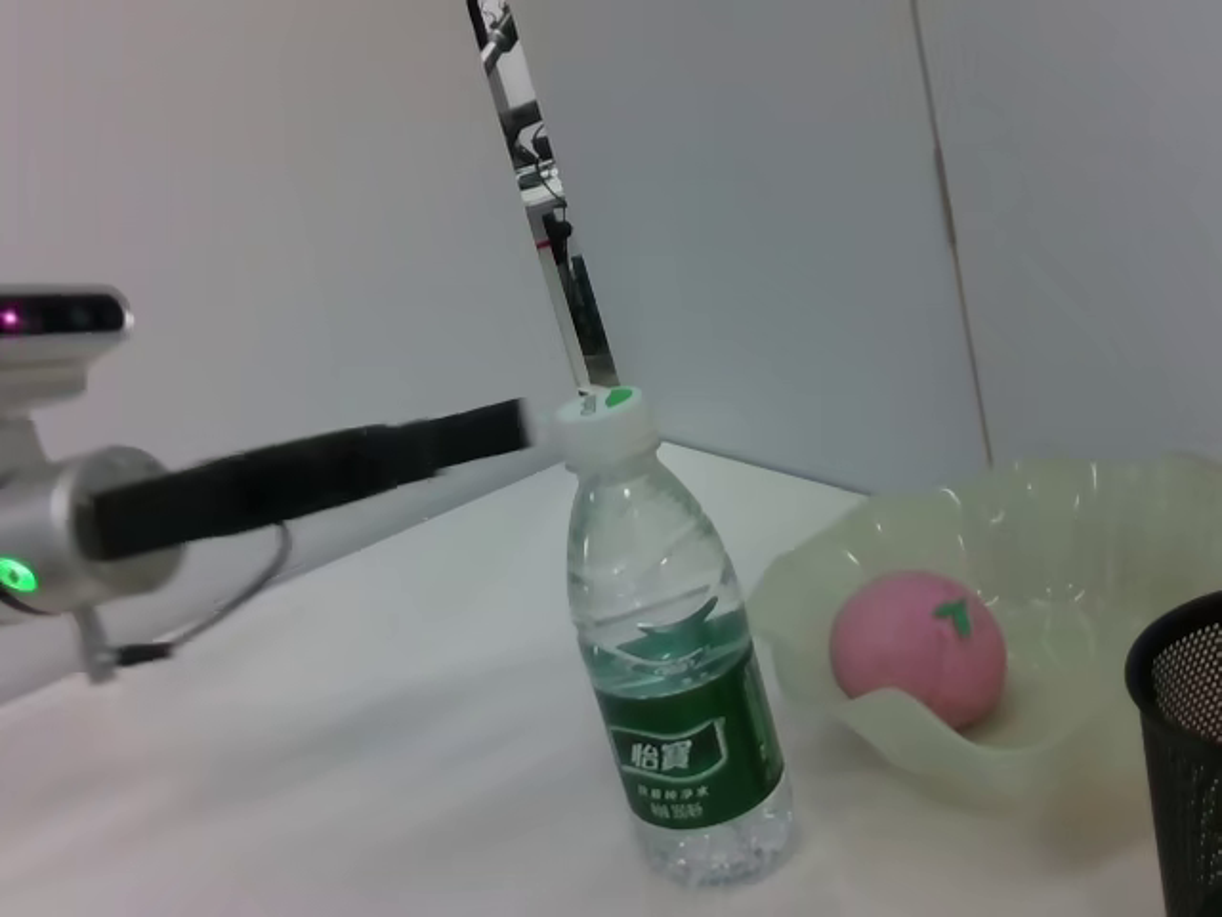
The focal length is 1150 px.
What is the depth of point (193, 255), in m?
0.792
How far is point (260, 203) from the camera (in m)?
0.807
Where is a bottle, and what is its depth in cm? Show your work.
Pixel: (673, 703)
Opposite edges: (583, 657), (745, 615)
Span in the image = √((745 − 583)² + (657 − 615)²) = 167 px
Real span ≈ 5.9 cm
Distance from the camera = focal length × real span / span in the image = 1150 × 5.9 / 167 = 40.6 cm
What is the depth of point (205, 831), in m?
0.551
